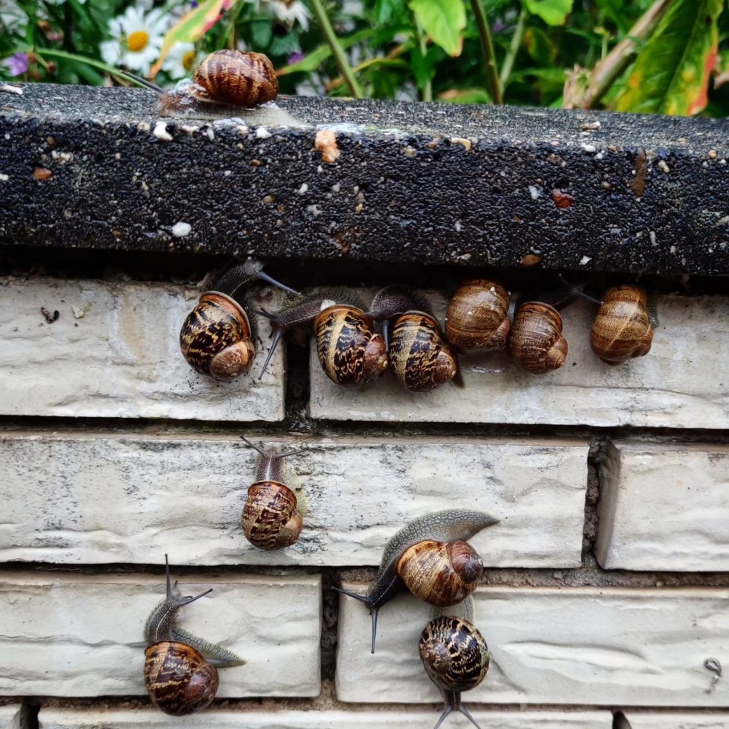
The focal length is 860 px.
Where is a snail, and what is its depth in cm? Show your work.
Pixel: (225, 90)
Opposite edges: (124, 75), (278, 90)
Span in the image = sqrt((278 - 124)^2 + (90 - 75)^2) = 155 px
Real span ≈ 5.5 cm
Distance = focal length * real span / span in the image = 860 * 5.5 / 155 = 30.5 cm
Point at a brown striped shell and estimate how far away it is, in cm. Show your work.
Pixel: (217, 337)
Opposite edges: (209, 291), (225, 379)
Span in the image = sqrt((225 - 209)^2 + (379 - 291)^2) = 89 px
Real span ≈ 3.3 cm
Distance = focal length * real span / span in the image = 860 * 3.3 / 89 = 31.9 cm
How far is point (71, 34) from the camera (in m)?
0.456
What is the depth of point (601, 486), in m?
0.352
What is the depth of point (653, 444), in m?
0.346
